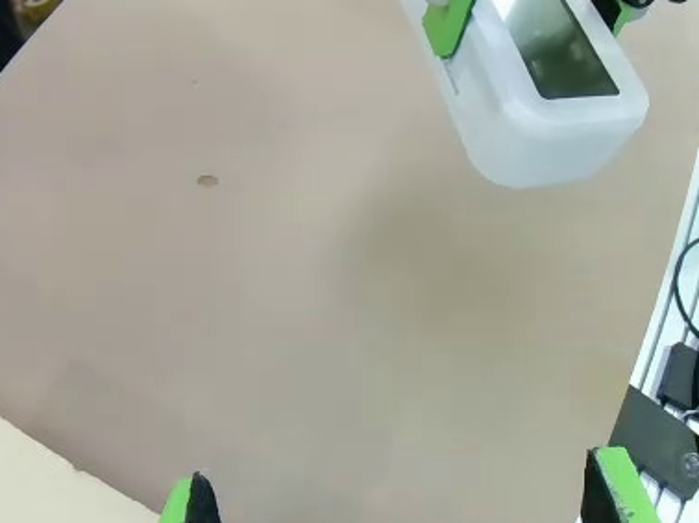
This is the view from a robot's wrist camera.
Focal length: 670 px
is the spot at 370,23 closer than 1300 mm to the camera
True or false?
True.
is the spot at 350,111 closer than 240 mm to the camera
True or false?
False.
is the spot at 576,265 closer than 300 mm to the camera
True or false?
False.
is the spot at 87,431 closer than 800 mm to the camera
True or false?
True.
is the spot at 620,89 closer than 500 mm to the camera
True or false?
True.
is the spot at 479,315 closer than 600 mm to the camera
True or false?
True.
